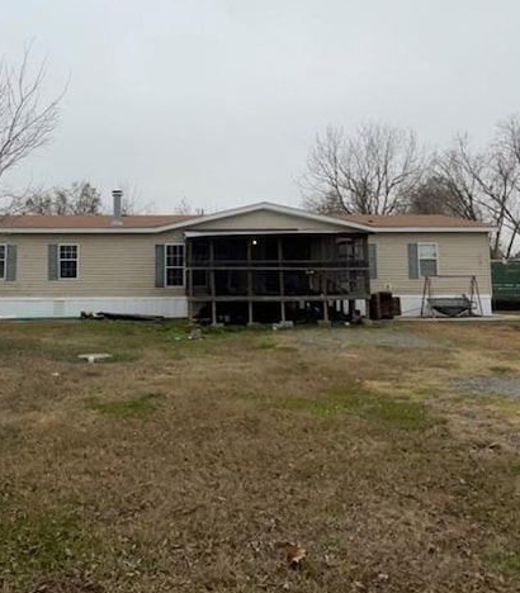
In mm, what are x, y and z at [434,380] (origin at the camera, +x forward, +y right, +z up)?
(7652, 2375, -1149)

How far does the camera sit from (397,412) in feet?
18.7

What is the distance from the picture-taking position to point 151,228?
1823 centimetres

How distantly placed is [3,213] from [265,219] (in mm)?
7674

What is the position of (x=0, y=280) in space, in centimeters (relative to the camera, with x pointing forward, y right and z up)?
(1794, -836, 51)

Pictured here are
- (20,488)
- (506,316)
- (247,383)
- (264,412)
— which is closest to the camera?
(20,488)

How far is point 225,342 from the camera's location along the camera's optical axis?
12.1 meters

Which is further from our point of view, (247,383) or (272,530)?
(247,383)

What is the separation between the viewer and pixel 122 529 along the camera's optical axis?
3.03 m

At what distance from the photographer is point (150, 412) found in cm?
564

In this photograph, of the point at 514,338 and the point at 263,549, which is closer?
the point at 263,549

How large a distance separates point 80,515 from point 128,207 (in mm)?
38033

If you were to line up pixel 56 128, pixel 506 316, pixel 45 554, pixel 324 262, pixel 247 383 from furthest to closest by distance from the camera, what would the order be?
pixel 506 316 → pixel 324 262 → pixel 56 128 → pixel 247 383 → pixel 45 554

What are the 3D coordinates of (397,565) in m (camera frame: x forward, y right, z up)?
(2.66, 0.65, -1.27)

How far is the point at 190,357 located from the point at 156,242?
9478 mm

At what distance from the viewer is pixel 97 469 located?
155 inches

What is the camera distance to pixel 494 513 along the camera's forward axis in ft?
10.6

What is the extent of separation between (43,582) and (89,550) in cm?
30

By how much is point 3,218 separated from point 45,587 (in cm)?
1008

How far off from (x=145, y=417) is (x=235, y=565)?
9.73 ft

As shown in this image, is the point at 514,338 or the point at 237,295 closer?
the point at 514,338

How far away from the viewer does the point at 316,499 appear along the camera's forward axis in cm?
343

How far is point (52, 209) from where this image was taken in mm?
37154
